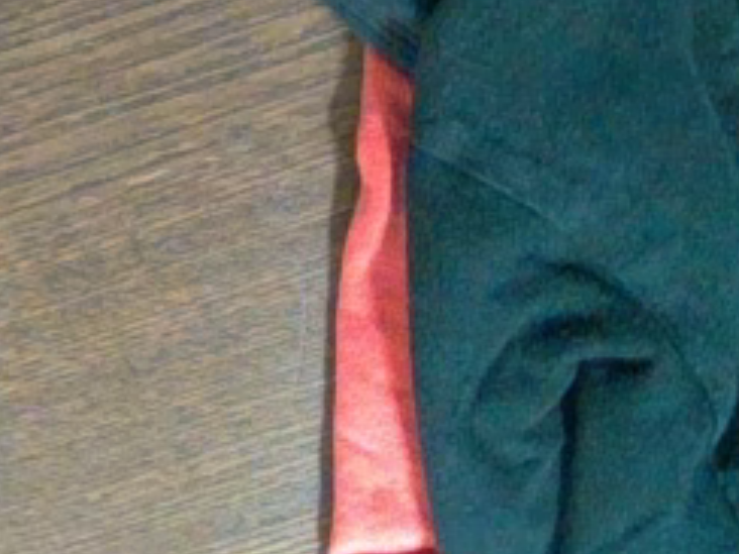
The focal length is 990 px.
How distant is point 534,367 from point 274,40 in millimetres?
85

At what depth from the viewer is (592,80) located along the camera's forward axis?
193 mm

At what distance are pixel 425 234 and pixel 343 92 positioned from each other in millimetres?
36

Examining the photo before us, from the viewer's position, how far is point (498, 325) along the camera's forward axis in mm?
201

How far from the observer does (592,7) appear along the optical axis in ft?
0.63

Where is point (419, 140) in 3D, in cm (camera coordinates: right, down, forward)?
(0.9, -2.6, 19.3)

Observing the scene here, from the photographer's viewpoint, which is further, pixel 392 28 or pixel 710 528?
pixel 710 528

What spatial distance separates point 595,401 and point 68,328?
4.38 inches

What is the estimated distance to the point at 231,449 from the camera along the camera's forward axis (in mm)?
217

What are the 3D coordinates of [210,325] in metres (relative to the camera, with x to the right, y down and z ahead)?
(-0.035, 0.011, 0.211)

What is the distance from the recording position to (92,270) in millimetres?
205

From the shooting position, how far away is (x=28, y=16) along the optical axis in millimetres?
193

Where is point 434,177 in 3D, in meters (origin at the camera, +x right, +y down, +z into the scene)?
(0.012, -0.019, 0.194)

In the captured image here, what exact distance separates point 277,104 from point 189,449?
78 mm

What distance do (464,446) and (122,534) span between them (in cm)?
7.9

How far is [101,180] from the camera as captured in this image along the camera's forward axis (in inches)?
7.93

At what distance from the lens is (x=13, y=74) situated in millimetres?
194

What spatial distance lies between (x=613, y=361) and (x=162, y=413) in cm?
9.5

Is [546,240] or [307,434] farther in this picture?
[307,434]

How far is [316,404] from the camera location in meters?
0.22
